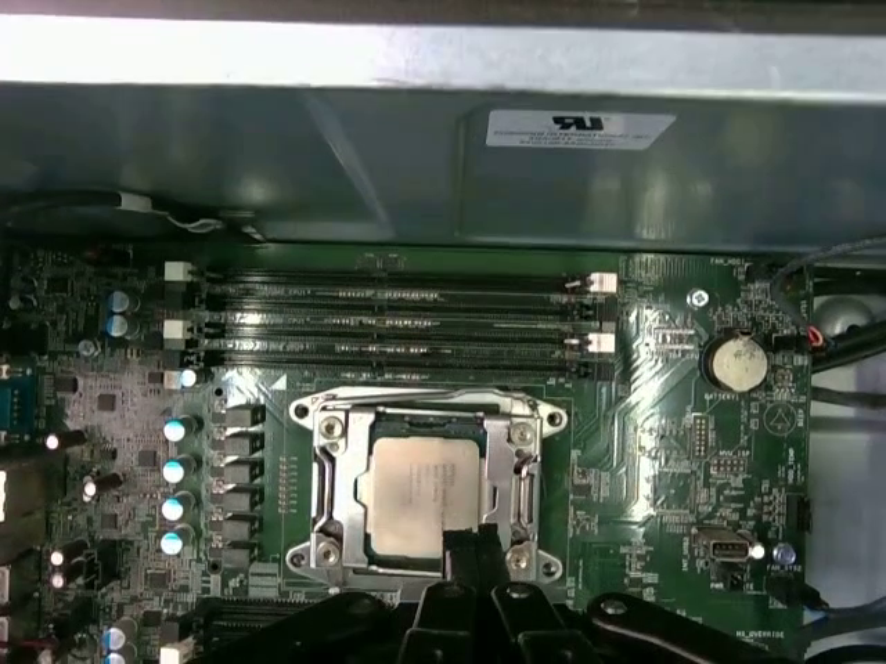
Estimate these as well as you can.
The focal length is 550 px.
### Is the breadth of the coin cell battery smaller than 5 centimeters?
Options: Yes | No
Yes

### How distant is the coin cell battery seen at (734, 363) from the cpu cover seen at (427, 410)?
Options: 11.3 centimeters | 6.5 centimeters | 19.7 centimeters
11.3 centimeters

